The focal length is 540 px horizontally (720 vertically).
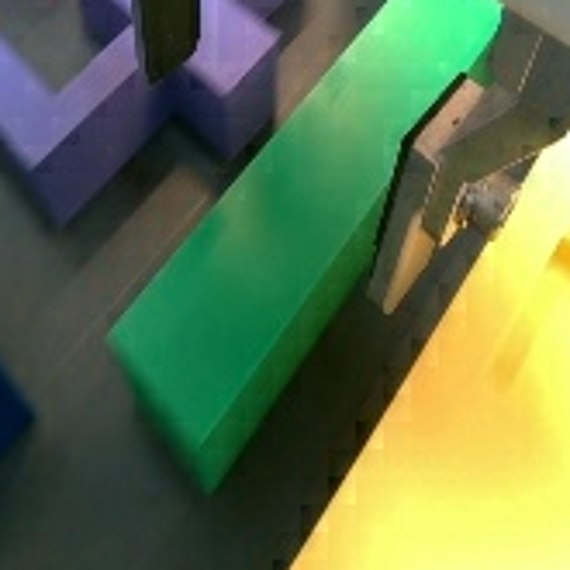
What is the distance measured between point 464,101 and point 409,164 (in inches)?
0.55

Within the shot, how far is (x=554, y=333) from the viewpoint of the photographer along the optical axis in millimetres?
137

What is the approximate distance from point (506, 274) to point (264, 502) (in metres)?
0.086

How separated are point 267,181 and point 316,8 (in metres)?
0.117

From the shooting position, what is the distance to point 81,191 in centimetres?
20.5

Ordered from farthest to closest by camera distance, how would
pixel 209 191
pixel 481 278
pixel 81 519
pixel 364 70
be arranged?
pixel 209 191
pixel 364 70
pixel 81 519
pixel 481 278

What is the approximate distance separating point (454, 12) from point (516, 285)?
100mm

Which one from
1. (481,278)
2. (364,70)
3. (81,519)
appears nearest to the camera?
(481,278)

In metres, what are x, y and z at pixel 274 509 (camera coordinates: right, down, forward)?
(-0.003, 0.052, 0.169)

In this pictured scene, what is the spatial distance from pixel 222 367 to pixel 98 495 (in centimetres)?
5.8

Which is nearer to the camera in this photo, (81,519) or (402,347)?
(81,519)

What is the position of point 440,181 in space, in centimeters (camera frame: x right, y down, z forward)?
(2.8, -1.4, 10.2)

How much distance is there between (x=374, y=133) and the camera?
18.0cm

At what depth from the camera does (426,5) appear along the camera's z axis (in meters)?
0.205

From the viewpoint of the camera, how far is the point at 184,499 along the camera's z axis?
169 mm

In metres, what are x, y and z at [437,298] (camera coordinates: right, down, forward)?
(0.054, 0.004, 0.199)

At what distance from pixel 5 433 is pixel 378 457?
0.120 metres

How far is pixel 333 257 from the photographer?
0.162 m

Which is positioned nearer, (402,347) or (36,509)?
(36,509)

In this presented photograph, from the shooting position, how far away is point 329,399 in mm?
183

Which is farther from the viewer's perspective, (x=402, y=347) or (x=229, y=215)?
(x=402, y=347)

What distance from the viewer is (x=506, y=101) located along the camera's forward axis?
0.094 metres

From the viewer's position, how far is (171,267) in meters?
0.158
